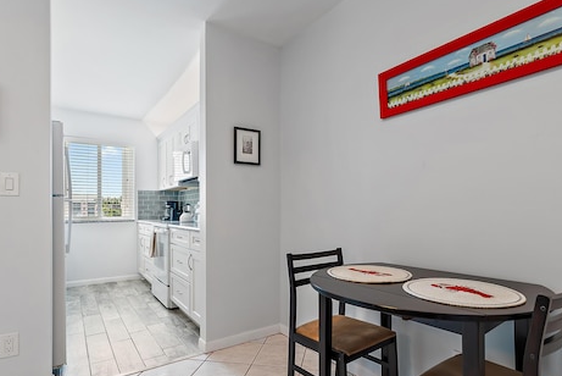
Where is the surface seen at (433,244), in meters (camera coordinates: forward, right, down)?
(1.64, 0.80, 0.30)

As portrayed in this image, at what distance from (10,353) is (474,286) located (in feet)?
7.83

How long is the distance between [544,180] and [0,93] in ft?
8.80

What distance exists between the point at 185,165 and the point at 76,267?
2.37 m

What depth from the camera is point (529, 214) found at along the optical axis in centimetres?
127

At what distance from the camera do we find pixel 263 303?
2703mm

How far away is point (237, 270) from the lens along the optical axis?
8.53 ft

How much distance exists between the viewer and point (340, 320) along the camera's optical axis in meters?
1.74

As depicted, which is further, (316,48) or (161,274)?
(161,274)

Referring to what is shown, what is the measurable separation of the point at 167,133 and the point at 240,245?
294cm

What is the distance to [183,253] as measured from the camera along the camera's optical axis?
3.10 m

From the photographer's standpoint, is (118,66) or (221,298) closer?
(221,298)

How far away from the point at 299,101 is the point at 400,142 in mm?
1094

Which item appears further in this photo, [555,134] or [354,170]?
[354,170]

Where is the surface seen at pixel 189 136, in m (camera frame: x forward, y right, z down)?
(4.02, -1.09, -0.60)

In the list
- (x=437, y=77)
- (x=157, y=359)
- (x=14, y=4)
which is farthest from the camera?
(x=157, y=359)

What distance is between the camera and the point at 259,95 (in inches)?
111

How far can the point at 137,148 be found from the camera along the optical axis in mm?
5352

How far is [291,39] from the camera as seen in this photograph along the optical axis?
2839mm

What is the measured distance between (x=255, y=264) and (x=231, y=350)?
70 centimetres

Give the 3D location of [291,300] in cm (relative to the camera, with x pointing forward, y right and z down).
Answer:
(172, 6, 62)

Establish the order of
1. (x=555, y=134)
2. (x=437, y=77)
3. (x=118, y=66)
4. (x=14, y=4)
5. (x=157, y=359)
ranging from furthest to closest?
(x=118, y=66) → (x=157, y=359) → (x=14, y=4) → (x=437, y=77) → (x=555, y=134)

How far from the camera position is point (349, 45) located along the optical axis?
225 cm
